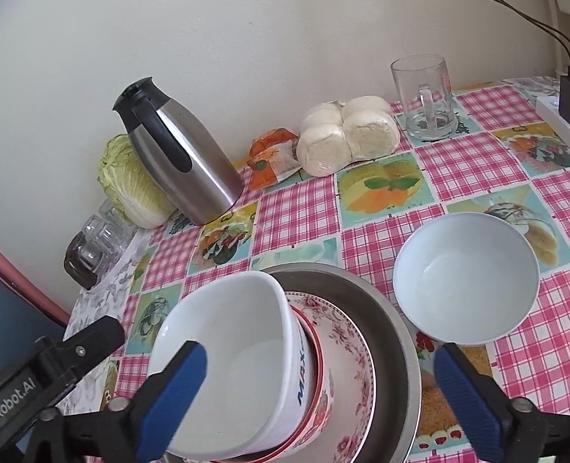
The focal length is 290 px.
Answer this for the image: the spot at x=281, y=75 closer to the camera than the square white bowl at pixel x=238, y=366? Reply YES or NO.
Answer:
NO.
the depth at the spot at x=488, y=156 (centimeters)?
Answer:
About 28.6 centimeters.
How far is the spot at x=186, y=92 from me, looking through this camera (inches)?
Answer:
About 20.6 inches.
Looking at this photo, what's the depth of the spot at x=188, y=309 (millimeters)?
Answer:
About 184 millimeters.
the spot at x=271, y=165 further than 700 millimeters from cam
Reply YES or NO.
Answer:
NO.
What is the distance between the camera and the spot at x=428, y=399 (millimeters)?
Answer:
About 170 millimeters.
